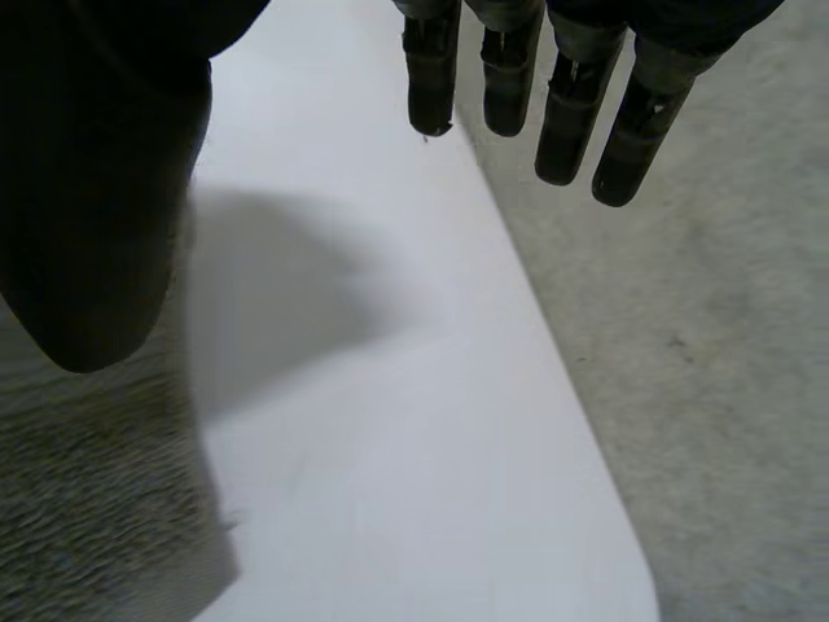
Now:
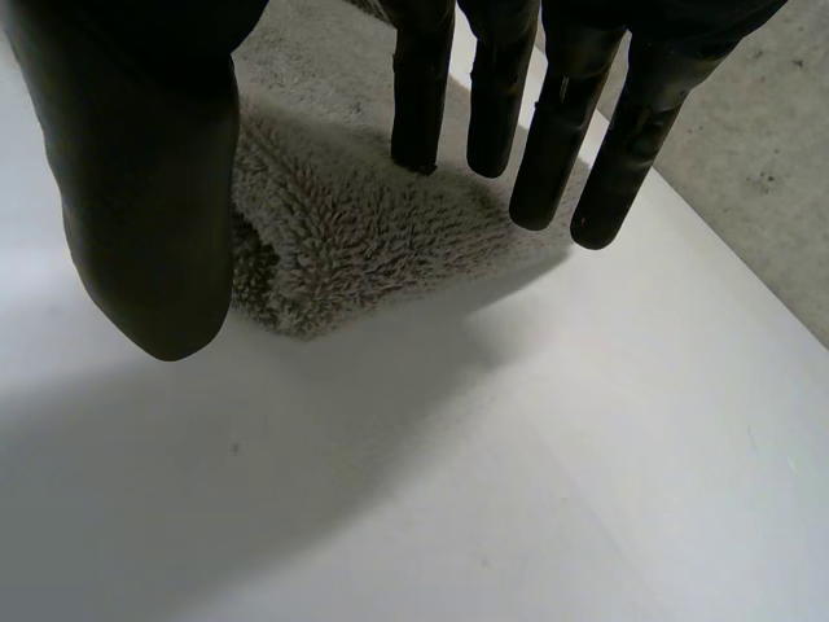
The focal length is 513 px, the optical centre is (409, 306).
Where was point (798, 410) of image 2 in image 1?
[490, 423]
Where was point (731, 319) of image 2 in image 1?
[460, 306]
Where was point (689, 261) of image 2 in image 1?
[440, 227]
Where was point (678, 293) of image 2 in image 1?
[400, 259]
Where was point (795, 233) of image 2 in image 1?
[569, 232]
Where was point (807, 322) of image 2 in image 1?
[554, 329]
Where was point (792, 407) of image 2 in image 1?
[483, 419]
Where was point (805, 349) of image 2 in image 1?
[536, 357]
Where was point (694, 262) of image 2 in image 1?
[446, 230]
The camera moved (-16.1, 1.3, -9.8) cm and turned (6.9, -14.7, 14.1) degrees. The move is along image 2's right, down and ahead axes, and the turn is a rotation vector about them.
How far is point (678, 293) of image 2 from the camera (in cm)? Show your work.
In image 1: (400, 259)
Lens distortion: small
With the camera's turn undone = (400, 259) rotated by (-6.9, 14.7, -14.1) degrees = (529, 307)
Shift in x = 529 - 678 = -149 px
Pixels from centre = 529 - 409 = 120 px
Depth = (focal length * move right - pixels from centre * move ahead) / shift = (513 * (-16.1) - 120 * (-9.8)) / (-149) = (-8259.3 - (-1176)) / (-149) = -7083.3 / (-149) = 47.5 cm
